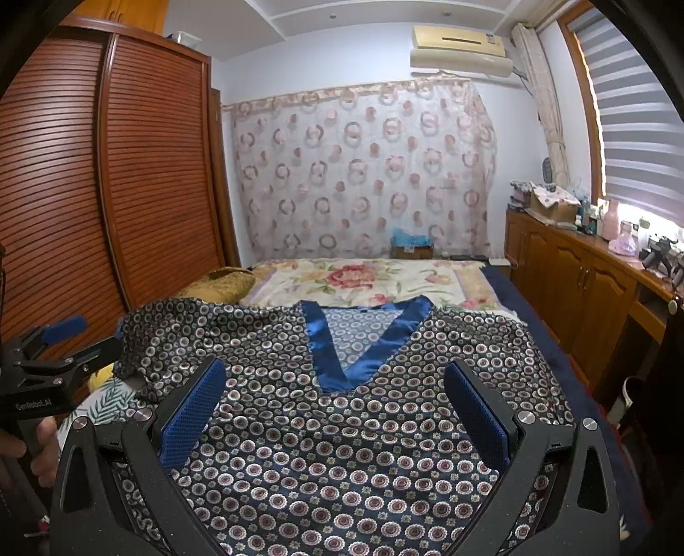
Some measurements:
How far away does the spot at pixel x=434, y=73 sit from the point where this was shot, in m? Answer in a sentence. The estimated depth of the spot at pixel x=434, y=73 from the camera is 1.49 m.
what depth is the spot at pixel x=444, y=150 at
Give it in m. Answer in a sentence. The spot at pixel x=444, y=150 lies at roughly 1.74 m from the camera.
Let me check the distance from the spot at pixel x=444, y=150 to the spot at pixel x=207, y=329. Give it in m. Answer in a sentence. The distance of the spot at pixel x=444, y=150 from the spot at pixel x=207, y=329 is about 2.05 m.
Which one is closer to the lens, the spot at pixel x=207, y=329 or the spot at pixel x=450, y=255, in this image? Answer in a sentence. When the spot at pixel x=207, y=329 and the spot at pixel x=450, y=255 are compared by distance to the camera, the closer is the spot at pixel x=207, y=329.
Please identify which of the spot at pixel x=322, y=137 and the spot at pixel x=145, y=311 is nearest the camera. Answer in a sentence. Comparing the spot at pixel x=322, y=137 with the spot at pixel x=145, y=311, the nearer to the camera is the spot at pixel x=145, y=311.
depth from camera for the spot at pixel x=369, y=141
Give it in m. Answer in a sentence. Looking through the camera, the spot at pixel x=369, y=141 is about 1.85 m away.
